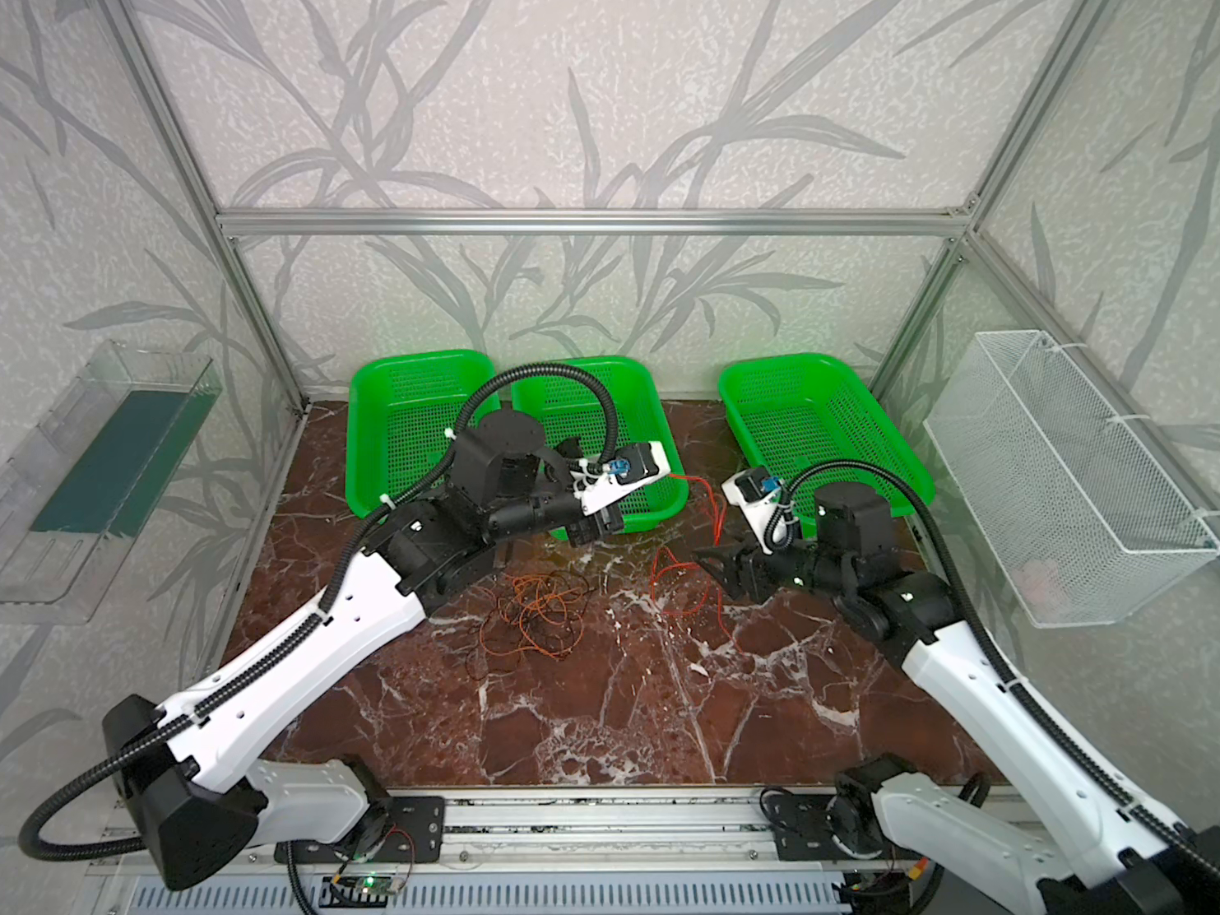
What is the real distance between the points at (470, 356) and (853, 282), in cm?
72.0
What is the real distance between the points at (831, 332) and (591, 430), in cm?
50.2
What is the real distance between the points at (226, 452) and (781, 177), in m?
1.012
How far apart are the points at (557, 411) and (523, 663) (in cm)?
51.3
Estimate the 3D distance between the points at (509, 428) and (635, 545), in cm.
58.6
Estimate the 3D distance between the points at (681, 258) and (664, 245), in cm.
4.1
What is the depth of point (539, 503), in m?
0.556
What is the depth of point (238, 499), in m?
1.072
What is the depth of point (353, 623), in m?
0.445
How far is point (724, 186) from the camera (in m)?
0.951
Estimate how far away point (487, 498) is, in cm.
49.3
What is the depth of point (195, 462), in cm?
94.9
